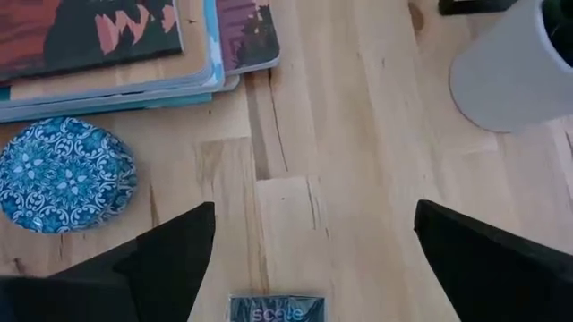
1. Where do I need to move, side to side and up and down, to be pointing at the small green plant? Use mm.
right 122 millimetres, up 72 millimetres
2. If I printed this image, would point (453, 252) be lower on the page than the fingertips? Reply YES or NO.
YES
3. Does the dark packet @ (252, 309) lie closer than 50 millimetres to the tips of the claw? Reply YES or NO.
NO
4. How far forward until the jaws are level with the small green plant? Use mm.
63 millimetres
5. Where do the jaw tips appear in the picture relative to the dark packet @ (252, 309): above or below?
above
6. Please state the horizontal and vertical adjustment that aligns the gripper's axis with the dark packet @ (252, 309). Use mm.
left 32 millimetres, down 89 millimetres
